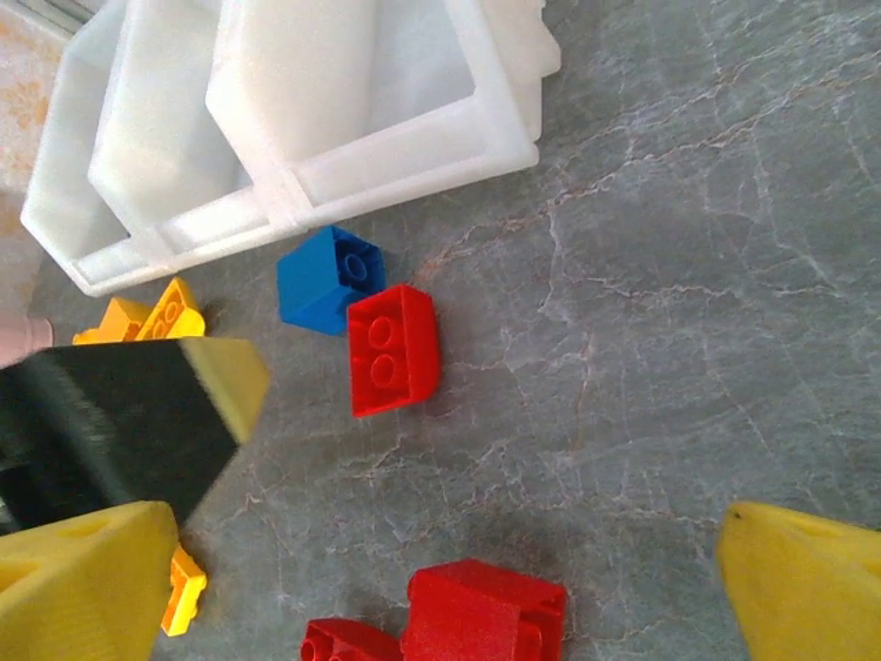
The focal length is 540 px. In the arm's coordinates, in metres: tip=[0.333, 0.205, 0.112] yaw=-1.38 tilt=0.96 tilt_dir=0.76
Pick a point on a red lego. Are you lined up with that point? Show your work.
Red lego: at (393, 327)
Going straight down, the gripper lands at: (635, 514)
Gap right in the image ≈ -0.081 m
Gap up in the image ≈ 0.070 m
Image right, in the arm's axes = (cos(yaw), sin(yaw)) = (cos(-1.38), sin(-1.38)) = (0.190, -0.982)
Image up, in the arm's axes = (-sin(yaw), cos(yaw)) = (0.982, 0.190)
Move = gap right · image right + gap up · image up = -0.081 · (0.190, -0.982) + 0.070 · (0.982, 0.190) = (0.053, 0.093) m
New position = tip + move = (0.333, 0.205) + (0.053, 0.093) = (0.386, 0.298) m
Distance to move = √(0.053² + 0.093²) = 0.107 m
Lined up (within 0.02 m)? 0.107 ≥ 0.02, so no
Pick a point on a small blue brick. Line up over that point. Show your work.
Small blue brick: at (337, 269)
Going straight down, the gripper lands at: (635, 514)
Gap right in the image ≈ -0.104 m
Gap up in the image ≈ 0.098 m
Image right, in the arm's axes = (cos(yaw), sin(yaw)) = (cos(-1.38), sin(-1.38)) = (0.190, -0.982)
Image up, in the arm's axes = (-sin(yaw), cos(yaw)) = (0.982, 0.190)
Move = gap right · image right + gap up · image up = -0.104 · (0.190, -0.982) + 0.098 · (0.982, 0.190) = (0.076, 0.121) m
New position = tip + move = (0.333, 0.205) + (0.076, 0.121) = (0.409, 0.326) m
Distance to move = √(0.076² + 0.121²) = 0.143 m
Lined up already (within 0.02 m)? 0.143 ≥ 0.02, so no
